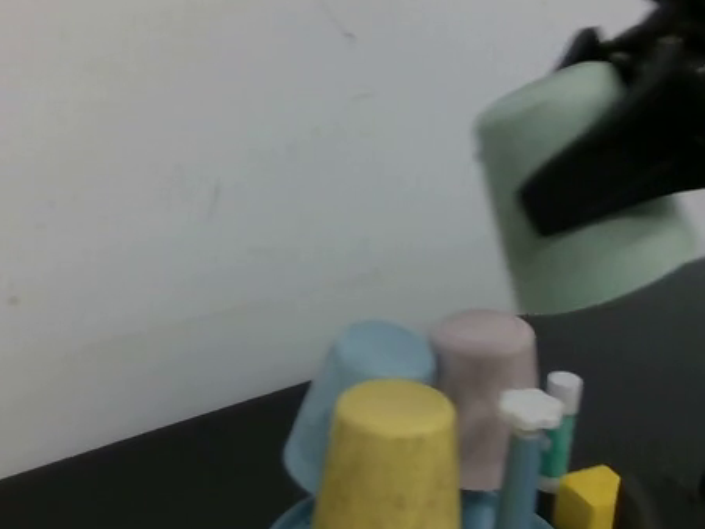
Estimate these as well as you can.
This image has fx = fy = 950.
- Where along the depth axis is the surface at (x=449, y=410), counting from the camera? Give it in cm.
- 47.6 cm
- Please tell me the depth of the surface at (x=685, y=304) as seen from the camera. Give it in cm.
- 109.5 cm
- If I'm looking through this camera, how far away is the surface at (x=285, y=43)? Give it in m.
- 0.700 m
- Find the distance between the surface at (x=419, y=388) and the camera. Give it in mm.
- 486 mm
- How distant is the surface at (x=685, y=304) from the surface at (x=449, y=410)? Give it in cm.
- 70.1 cm
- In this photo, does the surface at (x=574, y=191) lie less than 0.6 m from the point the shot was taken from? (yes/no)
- Yes
